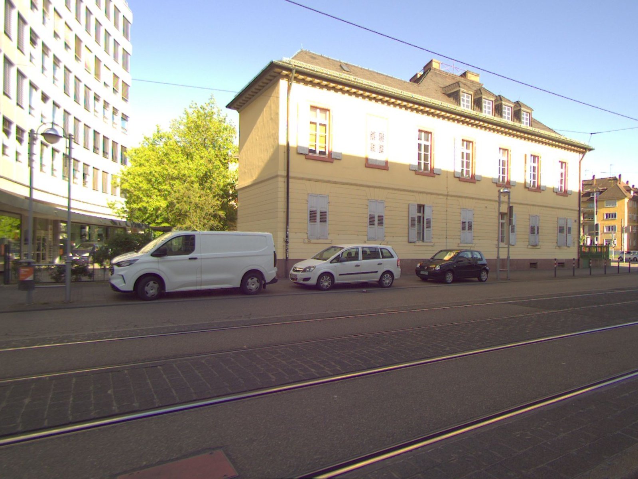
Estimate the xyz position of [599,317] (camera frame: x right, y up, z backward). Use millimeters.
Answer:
(5536, -1494, -7897)

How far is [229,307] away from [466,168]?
19.9 metres

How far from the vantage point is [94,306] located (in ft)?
29.7

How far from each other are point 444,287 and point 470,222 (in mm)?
11558

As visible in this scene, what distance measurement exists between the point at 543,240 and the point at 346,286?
2080 centimetres

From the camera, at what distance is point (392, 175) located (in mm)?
21044

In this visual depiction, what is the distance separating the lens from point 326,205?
18.9 meters

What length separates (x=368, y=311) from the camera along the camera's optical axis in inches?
324

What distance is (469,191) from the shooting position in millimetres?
24236

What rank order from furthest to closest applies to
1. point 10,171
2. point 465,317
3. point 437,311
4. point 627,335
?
point 10,171 → point 437,311 → point 465,317 → point 627,335

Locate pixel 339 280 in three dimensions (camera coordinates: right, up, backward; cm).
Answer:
(80, -158, -1561)

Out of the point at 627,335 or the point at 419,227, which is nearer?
the point at 627,335

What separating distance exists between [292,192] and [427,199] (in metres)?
8.61

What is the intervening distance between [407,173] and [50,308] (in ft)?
57.8

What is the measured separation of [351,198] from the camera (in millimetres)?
19647

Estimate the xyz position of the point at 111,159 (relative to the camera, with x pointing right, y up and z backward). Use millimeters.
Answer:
(-20450, 7583, -38205)

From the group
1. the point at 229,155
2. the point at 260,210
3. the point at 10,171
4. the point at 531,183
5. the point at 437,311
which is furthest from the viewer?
the point at 229,155

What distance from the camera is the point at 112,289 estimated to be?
38.5ft

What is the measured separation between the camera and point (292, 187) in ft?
58.7

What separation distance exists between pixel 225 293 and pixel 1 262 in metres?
10.1

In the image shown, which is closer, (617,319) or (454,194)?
(617,319)

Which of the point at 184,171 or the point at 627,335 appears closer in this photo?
the point at 627,335

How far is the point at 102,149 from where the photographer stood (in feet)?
123
